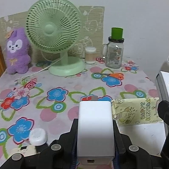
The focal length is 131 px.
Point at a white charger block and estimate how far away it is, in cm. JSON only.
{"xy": [94, 129], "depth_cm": 8.8}
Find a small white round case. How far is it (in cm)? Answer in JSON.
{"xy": [37, 137], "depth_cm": 27.3}
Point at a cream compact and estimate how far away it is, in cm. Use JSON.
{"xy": [27, 149], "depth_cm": 25.5}
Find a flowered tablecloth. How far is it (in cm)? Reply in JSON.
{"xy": [28, 98], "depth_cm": 42.2}
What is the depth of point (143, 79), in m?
0.535
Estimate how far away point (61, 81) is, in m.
0.510
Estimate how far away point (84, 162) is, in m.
0.088
